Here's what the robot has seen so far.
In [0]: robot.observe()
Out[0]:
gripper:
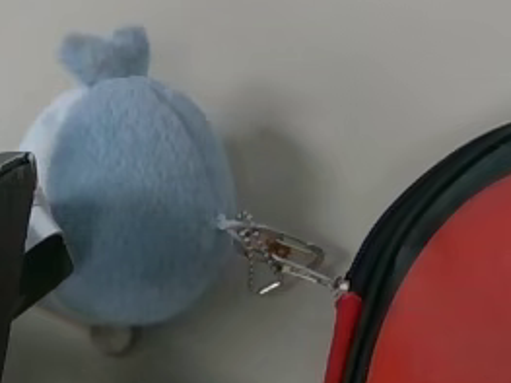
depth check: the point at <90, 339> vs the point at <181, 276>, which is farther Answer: The point at <90, 339>
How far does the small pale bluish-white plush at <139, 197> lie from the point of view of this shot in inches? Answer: About 8.1in
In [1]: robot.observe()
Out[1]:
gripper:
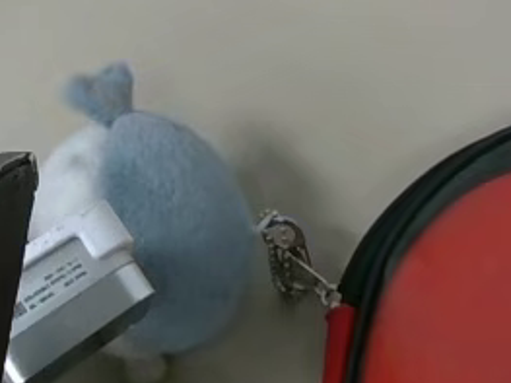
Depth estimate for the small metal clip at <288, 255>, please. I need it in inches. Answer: About 10.2in
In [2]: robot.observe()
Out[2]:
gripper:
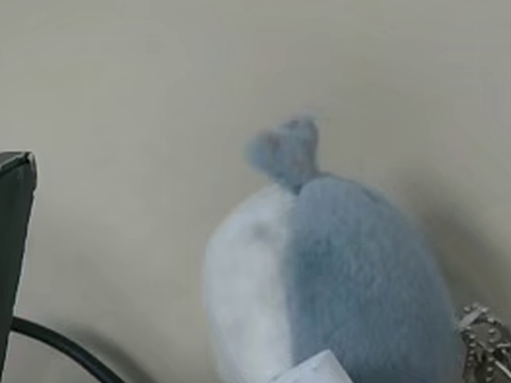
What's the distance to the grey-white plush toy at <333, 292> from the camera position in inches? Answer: About 7.6in
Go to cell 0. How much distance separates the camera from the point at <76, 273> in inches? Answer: About 8.2in
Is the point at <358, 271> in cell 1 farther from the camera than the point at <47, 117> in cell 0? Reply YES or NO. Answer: YES
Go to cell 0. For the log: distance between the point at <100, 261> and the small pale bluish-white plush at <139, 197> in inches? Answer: About 0.8in
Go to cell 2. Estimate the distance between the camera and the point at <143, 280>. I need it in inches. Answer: About 11.6in
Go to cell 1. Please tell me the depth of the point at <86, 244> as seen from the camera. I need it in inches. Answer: About 7.5in
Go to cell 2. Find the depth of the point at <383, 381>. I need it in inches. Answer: About 7.5in
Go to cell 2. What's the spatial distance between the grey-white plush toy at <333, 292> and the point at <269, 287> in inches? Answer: About 0.7in
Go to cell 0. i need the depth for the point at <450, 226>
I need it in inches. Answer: About 9.5in
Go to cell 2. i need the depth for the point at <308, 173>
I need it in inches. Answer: About 8.3in
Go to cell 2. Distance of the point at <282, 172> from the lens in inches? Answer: About 8.2in
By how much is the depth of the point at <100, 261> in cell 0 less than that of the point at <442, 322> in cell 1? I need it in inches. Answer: 1.2in
